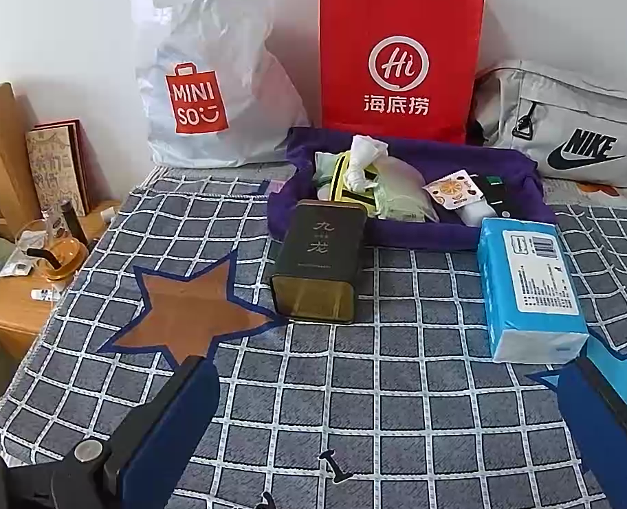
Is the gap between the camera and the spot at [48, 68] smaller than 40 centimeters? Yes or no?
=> no
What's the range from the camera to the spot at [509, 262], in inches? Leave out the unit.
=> 15.2
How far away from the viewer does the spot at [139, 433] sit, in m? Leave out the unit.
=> 0.079
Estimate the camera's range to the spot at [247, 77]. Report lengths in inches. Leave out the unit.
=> 20.0
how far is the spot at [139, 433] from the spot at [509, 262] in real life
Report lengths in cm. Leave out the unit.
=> 38.5
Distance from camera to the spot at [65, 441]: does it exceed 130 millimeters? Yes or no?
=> yes
